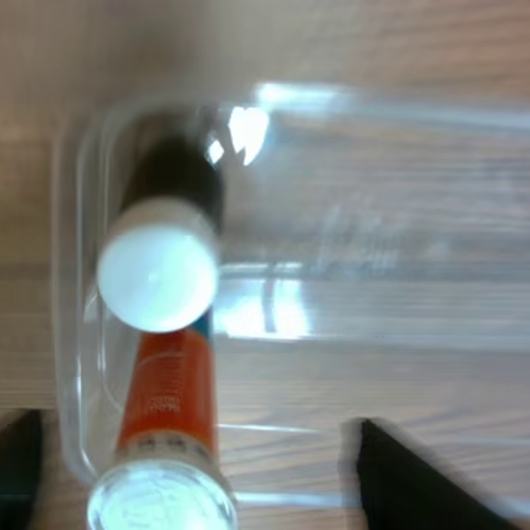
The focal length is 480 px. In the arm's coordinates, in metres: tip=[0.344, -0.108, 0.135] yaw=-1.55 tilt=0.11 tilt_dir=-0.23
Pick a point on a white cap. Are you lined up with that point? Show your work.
White cap: pixel (158, 262)
Going straight down, the gripper lands at: (188, 234)
Gap right in the picture ~ -0.007 m
Gap up in the picture ~ 0.026 m, after correcting for the viewing angle (in raw pixels, the point is below the landing spot)
Picture right, in the arm's axes = (cos(yaw), sin(yaw)) = (cos(-1.55), sin(-1.55)) = (0.021, -1.000)
Picture up, in the arm's axes = (-sin(yaw), cos(yaw)) = (1.000, 0.021)
Move = gap right * picture right + gap up * picture up = -0.007 * (0.021, -1.000) + 0.026 * (1.000, 0.021) = (0.026, 0.008) m
Goal = tip + move = (0.344, -0.108) + (0.026, 0.008) = (0.370, -0.100) m
Distance to move = sqrt(0.026**2 + 0.008**2) = 0.027 m
Lined up (within 0.02 m)? 0.027 >= 0.02, so no
